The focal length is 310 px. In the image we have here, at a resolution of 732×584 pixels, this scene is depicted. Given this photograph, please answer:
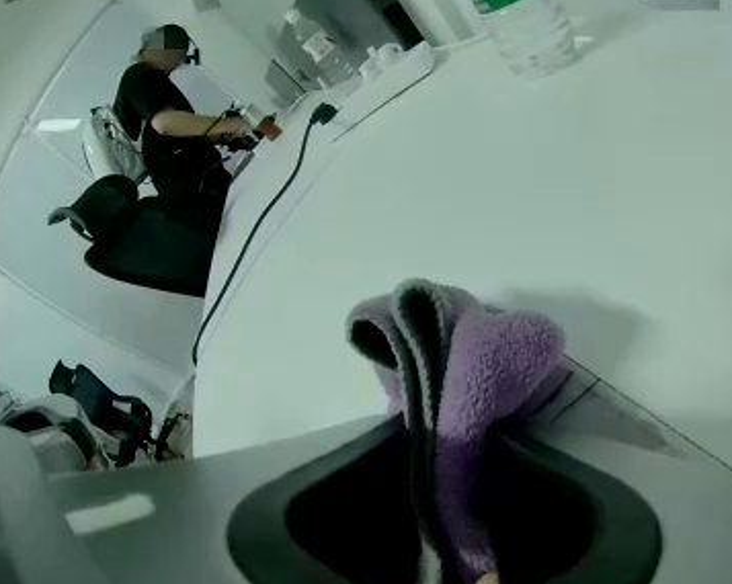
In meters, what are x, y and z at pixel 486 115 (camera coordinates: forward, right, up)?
(0.212, 0.092, 0.143)

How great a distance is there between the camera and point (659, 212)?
0.285ft

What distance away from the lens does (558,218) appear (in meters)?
0.124

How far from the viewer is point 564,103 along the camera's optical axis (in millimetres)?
154

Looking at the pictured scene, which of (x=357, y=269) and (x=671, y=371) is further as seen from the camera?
(x=357, y=269)

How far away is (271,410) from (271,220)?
33.4 centimetres

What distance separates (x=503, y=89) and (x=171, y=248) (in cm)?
89.8

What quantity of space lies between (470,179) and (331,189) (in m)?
0.213

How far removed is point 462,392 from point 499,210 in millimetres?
113

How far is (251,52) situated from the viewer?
1953 mm

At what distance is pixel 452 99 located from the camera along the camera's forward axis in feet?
0.894

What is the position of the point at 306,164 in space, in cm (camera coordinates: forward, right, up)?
(52.7, -11.0, 21.8)

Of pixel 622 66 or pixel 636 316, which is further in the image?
pixel 622 66

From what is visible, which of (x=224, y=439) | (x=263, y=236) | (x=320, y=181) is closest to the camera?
(x=224, y=439)

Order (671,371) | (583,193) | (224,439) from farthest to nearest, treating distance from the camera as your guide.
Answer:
(224,439), (583,193), (671,371)

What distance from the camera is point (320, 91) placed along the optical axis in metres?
1.082

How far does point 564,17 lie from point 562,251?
0.193 m

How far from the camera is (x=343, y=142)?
0.449m

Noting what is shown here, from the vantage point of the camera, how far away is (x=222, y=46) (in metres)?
1.888

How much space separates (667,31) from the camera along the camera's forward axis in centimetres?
10.7

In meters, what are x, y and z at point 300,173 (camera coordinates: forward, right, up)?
(0.532, -0.120, 0.204)

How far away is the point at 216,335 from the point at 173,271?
0.464 m

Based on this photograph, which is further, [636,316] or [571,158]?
[571,158]
